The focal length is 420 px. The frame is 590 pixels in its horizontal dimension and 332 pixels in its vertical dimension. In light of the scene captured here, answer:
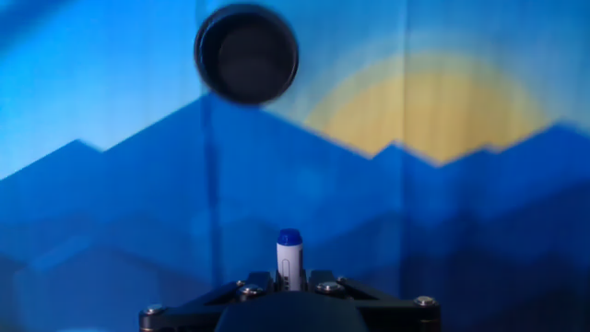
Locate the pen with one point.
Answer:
(289, 260)

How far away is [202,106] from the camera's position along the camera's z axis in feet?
1.491

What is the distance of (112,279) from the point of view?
48.7cm

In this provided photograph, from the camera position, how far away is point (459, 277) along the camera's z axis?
0.494m

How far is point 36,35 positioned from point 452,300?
549 mm

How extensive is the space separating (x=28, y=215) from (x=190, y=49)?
26.3 centimetres

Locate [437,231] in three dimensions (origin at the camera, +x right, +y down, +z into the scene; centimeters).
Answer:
(16.2, 8.1, 48.5)

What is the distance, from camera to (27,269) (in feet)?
1.585

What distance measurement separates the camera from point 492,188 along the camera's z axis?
1.568 ft

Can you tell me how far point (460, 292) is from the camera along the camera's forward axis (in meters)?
0.497

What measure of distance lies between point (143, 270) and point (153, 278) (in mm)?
14

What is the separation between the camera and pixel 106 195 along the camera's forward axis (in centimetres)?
46.9

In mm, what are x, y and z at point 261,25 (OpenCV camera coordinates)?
(-38, -142, 432)

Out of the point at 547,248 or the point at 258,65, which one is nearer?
the point at 258,65

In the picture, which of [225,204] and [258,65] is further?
[225,204]

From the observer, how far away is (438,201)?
0.479 metres

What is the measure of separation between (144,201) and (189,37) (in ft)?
0.617
